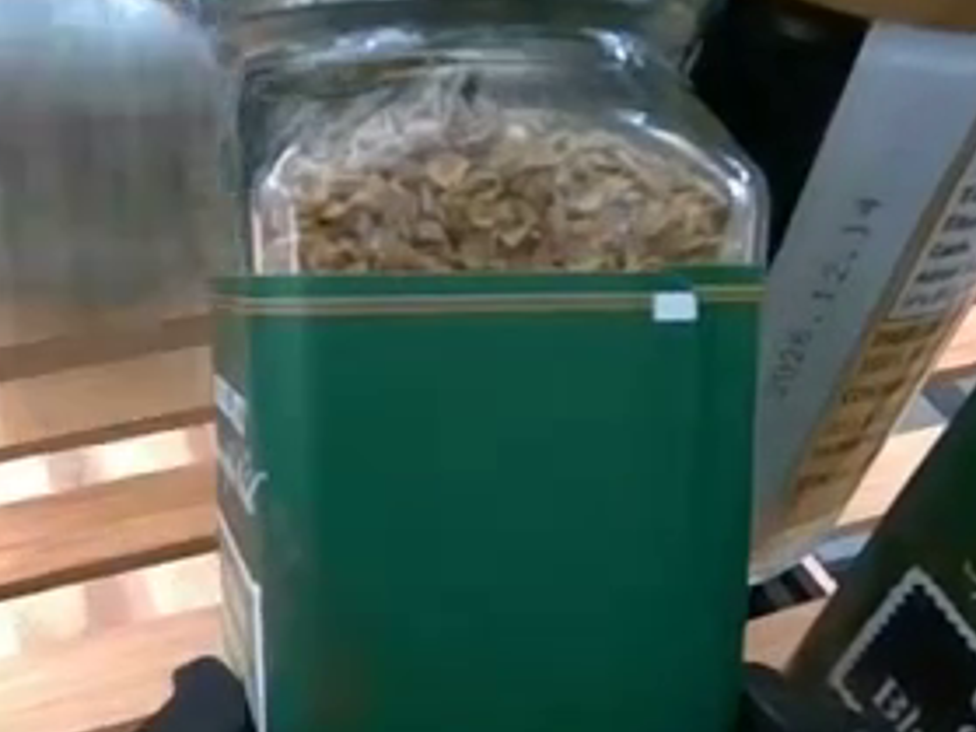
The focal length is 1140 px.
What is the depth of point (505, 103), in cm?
8.1
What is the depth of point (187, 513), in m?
0.167
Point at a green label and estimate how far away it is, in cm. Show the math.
Location: (481, 425)
Endpoints: (243, 664), (736, 656)
Span in pixels = sqrt((736 - 243)**2 + (664 - 656)**2) = 493 px
True span ~ 3.9 cm
Depth = focal length * true span / span in pixels = 1140 * 3.9 / 493 = 9.0 cm
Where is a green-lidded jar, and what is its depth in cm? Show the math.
Location: (491, 299)
Endpoints: (225, 521), (746, 499)
Span in pixels = sqrt((746 - 225)**2 + (521 - 499)**2) = 521 px
True span ~ 4.0 cm
Depth = focal length * true span / span in pixels = 1140 * 4.0 / 521 = 8.8 cm
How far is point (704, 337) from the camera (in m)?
0.084
